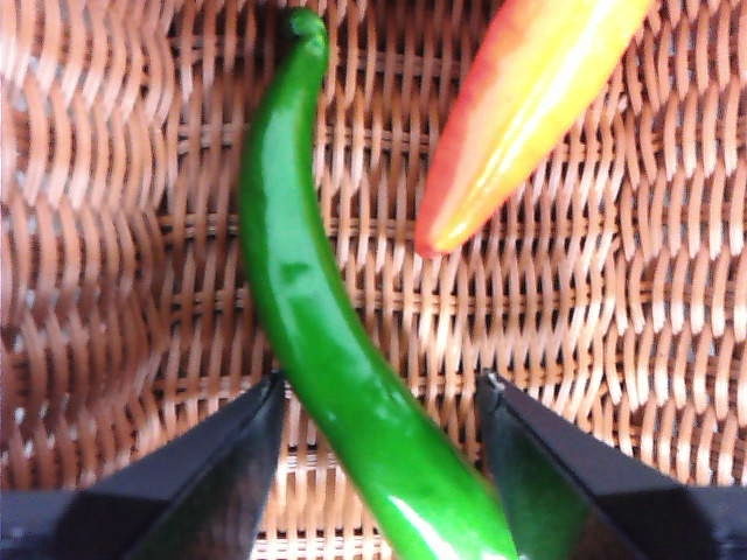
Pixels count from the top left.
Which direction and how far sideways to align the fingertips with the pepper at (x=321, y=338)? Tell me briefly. 13 mm left, approximately.
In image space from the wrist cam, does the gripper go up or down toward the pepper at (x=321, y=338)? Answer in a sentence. Head up to aim at the pepper at (x=321, y=338).
